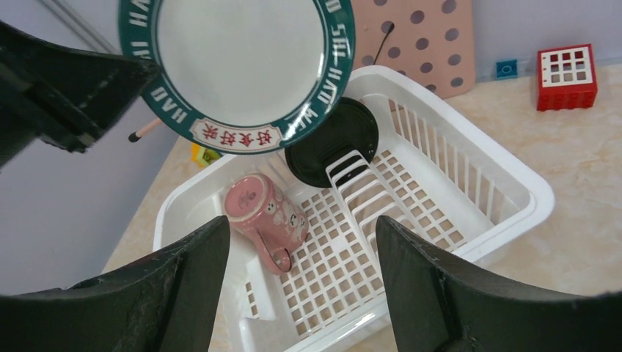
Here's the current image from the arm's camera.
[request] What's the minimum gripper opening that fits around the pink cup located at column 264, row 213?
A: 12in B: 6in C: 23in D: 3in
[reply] D
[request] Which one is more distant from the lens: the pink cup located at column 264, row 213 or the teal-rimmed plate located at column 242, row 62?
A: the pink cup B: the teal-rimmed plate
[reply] A
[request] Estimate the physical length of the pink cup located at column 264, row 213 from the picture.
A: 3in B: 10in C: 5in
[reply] C
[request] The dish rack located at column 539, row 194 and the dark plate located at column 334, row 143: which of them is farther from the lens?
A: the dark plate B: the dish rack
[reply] A
